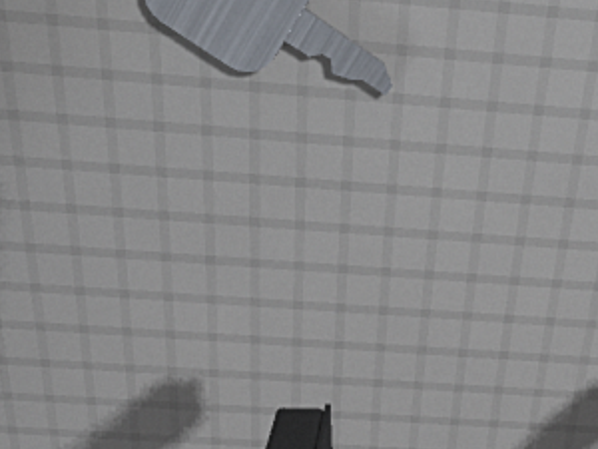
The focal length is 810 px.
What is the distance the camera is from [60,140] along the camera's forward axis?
148mm

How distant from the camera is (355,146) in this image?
142 mm

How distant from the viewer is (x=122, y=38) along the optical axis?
140 millimetres

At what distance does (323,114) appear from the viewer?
0.140 metres

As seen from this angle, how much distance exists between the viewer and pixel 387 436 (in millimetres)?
162
